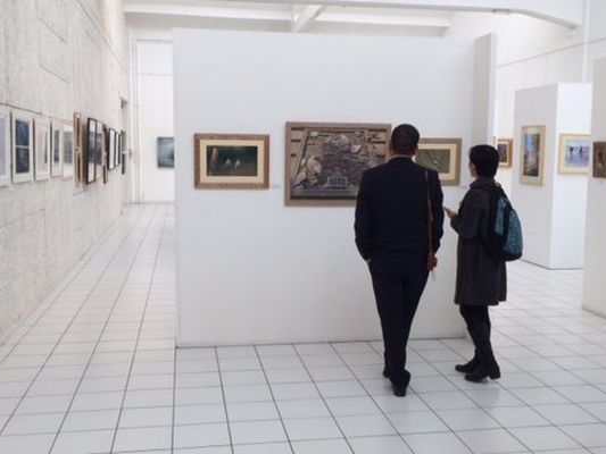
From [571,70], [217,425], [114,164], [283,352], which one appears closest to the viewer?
[217,425]

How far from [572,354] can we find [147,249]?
27.1ft

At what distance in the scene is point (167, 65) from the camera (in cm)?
2251

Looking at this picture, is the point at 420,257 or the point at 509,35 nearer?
the point at 420,257

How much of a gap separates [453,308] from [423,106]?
199 cm

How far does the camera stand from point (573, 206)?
1108cm

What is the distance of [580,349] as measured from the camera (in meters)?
6.43

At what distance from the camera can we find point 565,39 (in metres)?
13.7

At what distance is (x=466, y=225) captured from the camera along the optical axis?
518 cm

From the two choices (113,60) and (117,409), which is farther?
(113,60)

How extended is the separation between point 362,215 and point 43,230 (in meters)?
4.77

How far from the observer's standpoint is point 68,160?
10048 mm

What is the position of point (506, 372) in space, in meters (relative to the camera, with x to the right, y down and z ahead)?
(1.69, 1.21, 5.68)

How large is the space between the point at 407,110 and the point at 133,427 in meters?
3.82

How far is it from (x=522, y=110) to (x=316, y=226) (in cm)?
688

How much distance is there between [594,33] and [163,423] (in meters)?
11.5

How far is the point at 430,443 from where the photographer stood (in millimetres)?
4271

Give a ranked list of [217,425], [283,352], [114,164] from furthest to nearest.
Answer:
[114,164]
[283,352]
[217,425]

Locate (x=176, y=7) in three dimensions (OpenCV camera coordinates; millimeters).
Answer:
(-3684, -6423, 19994)

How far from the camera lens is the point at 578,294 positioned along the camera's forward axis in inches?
355

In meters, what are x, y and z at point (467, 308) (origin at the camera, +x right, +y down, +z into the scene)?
(1.29, 0.64, 5.37)

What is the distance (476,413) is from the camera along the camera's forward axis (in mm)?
4770

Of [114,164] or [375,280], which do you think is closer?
[375,280]
